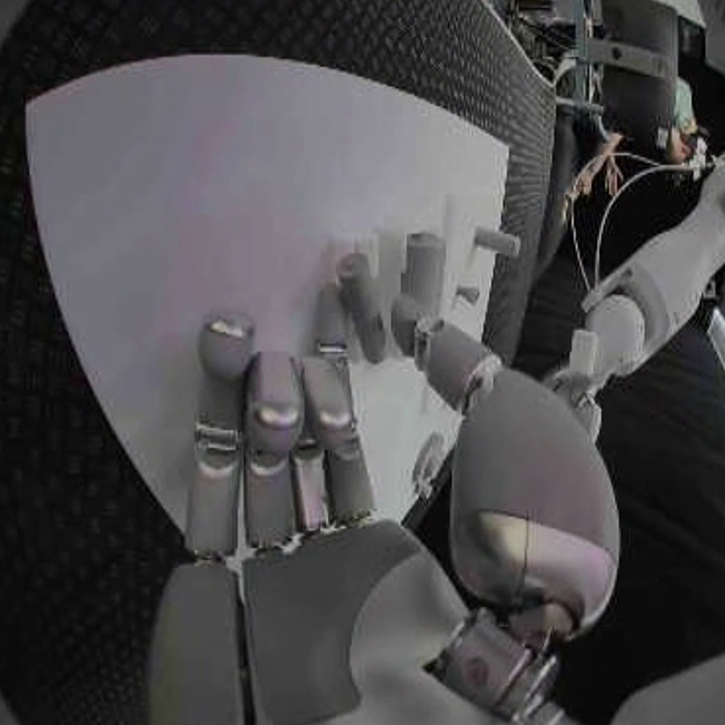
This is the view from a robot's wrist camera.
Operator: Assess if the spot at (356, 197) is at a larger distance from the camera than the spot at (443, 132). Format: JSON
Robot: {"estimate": false}
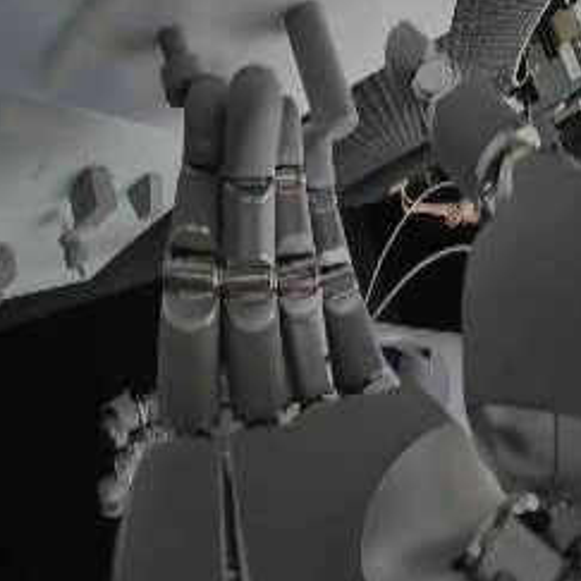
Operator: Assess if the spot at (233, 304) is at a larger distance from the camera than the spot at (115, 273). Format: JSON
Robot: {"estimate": false}
